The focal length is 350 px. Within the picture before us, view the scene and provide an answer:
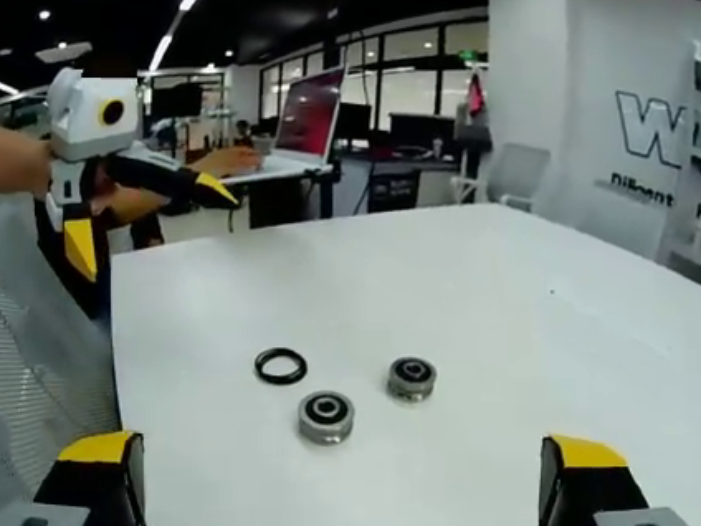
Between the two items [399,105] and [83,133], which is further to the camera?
[399,105]

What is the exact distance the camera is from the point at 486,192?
7.622 feet

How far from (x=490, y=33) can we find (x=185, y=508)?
9.605 ft

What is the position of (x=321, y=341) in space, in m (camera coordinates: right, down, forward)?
(-0.029, 0.080, 0.350)

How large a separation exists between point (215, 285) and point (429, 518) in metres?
0.38

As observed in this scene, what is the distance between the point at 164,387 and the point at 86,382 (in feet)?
0.26

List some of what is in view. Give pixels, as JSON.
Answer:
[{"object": "black rubber ring", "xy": [280, 364]}]

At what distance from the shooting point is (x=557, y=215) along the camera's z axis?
6.390 feet

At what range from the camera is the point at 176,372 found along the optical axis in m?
0.28

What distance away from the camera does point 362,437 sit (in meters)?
0.24

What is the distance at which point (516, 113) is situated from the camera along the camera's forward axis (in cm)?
211.2

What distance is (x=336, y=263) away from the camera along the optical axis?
543mm

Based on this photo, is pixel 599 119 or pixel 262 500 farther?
pixel 599 119

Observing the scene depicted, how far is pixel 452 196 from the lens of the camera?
253.9cm

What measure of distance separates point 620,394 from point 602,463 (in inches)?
12.24

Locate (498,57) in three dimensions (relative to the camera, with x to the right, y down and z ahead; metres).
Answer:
(1.099, -1.520, 2.096)

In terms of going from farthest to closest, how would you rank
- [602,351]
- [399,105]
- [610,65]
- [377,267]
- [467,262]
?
1. [399,105]
2. [610,65]
3. [467,262]
4. [377,267]
5. [602,351]

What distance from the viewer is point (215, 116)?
402.5 cm
